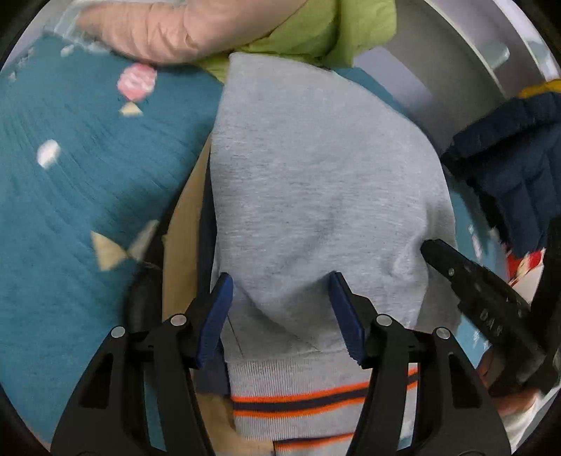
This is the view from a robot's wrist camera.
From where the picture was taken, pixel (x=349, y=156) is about 0.147 m away.
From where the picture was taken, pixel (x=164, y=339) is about 0.060 m away.
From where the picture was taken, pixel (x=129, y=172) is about 0.182 m away.
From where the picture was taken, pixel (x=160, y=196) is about 0.189 m away.
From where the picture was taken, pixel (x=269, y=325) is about 0.113 m away.
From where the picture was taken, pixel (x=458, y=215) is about 0.527 m away.
